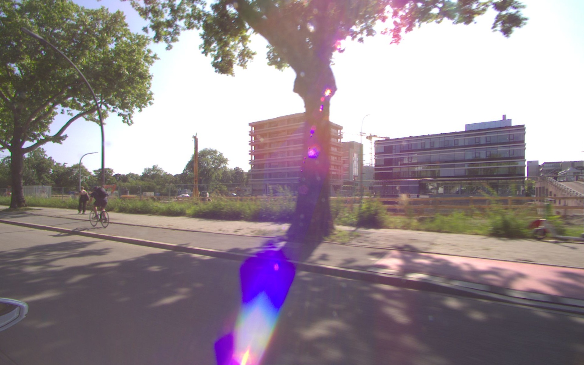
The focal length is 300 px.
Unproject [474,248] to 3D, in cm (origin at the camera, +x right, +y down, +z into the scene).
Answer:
(454, 144, 743)

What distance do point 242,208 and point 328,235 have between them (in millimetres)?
7233

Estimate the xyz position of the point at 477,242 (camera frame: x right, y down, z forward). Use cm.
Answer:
(507, 144, 819)

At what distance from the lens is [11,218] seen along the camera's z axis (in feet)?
54.6

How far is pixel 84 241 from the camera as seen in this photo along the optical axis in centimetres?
970

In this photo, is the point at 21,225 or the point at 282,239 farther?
the point at 21,225

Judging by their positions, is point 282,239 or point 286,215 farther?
point 286,215

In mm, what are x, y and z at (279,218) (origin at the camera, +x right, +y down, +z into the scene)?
(-558, 1307, 13325)

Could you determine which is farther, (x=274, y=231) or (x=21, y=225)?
(x=21, y=225)

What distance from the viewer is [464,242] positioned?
26.6 ft

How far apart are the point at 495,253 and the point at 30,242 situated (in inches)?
510

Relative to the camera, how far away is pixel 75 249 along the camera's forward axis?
27.1 feet

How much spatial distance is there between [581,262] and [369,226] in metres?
6.09

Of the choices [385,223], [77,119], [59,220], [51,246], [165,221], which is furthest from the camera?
[77,119]

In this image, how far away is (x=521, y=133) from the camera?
7228cm

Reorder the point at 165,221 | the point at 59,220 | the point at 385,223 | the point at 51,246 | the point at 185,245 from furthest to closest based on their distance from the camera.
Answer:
1. the point at 59,220
2. the point at 165,221
3. the point at 385,223
4. the point at 51,246
5. the point at 185,245

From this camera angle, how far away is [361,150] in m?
12.6

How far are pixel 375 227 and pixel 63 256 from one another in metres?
9.52

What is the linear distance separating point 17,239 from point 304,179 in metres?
9.74

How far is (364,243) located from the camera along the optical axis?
789cm

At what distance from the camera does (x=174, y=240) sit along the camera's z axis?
9217 millimetres

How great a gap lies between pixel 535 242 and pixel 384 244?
14.4 feet

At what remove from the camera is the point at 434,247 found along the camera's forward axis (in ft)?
24.9
